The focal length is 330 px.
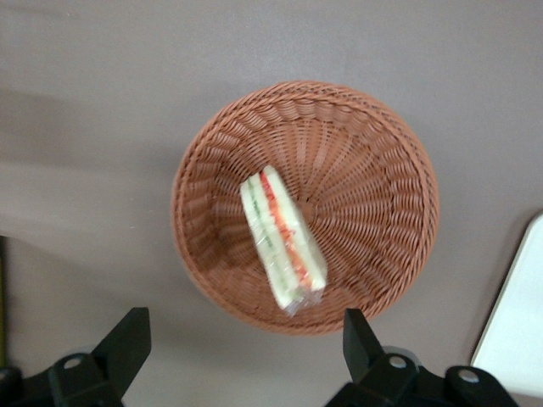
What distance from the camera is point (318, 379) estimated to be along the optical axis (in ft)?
1.596

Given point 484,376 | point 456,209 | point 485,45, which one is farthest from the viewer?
point 456,209

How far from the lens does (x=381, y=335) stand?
1.512ft

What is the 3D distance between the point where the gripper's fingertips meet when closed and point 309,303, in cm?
16.5

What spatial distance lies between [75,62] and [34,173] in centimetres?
15.1

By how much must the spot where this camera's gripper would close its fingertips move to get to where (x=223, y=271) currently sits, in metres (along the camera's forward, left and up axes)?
(0.250, 0.051, -0.028)

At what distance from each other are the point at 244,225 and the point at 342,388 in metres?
0.328

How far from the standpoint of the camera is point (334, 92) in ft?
1.061

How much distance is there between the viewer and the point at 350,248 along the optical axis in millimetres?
411

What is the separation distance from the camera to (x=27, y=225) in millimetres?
438

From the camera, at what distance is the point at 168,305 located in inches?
18.21

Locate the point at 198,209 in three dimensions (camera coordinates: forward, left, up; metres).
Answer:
(0.388, 0.089, -0.002)

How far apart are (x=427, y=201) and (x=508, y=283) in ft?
0.624

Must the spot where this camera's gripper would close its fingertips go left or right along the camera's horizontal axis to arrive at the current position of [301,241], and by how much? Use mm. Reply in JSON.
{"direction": "right", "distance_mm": 40}

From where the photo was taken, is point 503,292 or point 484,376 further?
point 503,292

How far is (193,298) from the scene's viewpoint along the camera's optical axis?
0.458m

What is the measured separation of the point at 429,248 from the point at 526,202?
15.2cm

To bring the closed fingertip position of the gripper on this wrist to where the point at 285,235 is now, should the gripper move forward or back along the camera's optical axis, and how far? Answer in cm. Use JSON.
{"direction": "forward", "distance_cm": 16.7}

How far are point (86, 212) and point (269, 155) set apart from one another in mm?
253

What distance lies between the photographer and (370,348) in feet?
0.373

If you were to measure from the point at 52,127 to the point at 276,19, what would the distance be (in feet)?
0.977

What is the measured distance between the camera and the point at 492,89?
0.368m

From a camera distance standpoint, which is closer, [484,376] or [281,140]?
[484,376]

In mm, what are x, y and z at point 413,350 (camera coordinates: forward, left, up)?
(466, -199, -203)

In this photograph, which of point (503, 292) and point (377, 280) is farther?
point (503, 292)

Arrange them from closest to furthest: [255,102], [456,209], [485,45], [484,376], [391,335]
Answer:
[484,376], [255,102], [485,45], [456,209], [391,335]

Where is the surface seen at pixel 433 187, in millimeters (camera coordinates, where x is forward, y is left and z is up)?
(342, -167, 21)
